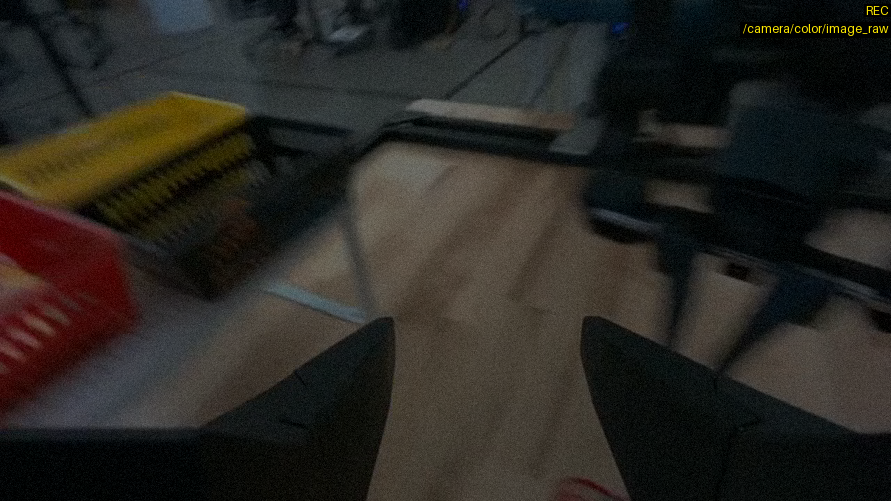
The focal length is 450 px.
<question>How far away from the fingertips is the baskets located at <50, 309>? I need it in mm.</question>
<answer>Roughly 235 mm.</answer>
